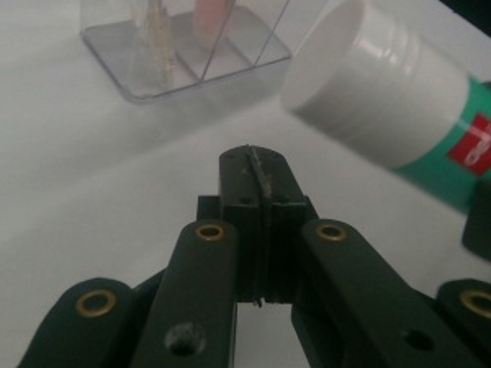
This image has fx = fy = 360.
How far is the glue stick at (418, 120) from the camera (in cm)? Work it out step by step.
Actual span ≈ 2.4 cm
Edge pixels: (389, 168), (454, 64)
Span in pixels = sqrt((454 - 389)^2 + (168 - 64)^2) = 123 px
Depth = focal length * actual span / span in pixels = 360 * 2.4 / 123 = 7.0 cm
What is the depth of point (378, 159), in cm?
7.6
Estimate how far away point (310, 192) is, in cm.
17.7
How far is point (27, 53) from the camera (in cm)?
17.3
